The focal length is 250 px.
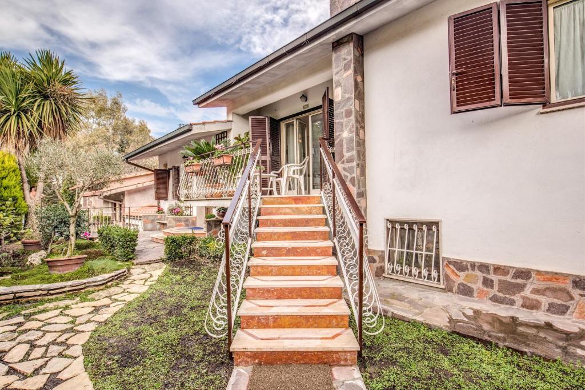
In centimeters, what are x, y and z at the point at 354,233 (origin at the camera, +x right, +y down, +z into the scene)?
(67, 41, 272)

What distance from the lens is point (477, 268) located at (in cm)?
321

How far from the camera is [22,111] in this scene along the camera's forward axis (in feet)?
24.5

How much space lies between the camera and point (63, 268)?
4691 millimetres

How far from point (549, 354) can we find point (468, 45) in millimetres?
3388

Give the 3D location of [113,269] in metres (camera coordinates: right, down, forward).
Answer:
(-3.52, 1.47, 4.96)

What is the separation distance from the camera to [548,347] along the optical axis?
229 centimetres

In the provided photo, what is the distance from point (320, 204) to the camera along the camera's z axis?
4.42 m

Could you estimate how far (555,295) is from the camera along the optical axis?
8.73ft

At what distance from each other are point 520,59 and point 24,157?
11.9 m

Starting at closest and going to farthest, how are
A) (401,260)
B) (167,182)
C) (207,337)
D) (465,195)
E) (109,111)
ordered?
(207,337) → (465,195) → (401,260) → (167,182) → (109,111)

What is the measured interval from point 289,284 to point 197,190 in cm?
537

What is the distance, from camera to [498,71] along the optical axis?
291 centimetres

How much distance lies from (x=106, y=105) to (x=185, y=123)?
1530 cm

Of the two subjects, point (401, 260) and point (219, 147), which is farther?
point (219, 147)

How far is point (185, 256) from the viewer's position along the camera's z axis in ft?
20.4

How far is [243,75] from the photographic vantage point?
5812mm

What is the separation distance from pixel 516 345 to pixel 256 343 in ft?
8.12

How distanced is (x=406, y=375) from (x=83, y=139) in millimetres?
21910

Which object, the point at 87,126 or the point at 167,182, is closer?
the point at 87,126

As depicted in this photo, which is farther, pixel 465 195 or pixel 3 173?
pixel 3 173

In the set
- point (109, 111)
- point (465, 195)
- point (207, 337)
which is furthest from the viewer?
point (109, 111)

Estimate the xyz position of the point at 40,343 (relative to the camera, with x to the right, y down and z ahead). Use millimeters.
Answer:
(-2725, 1608, 2725)
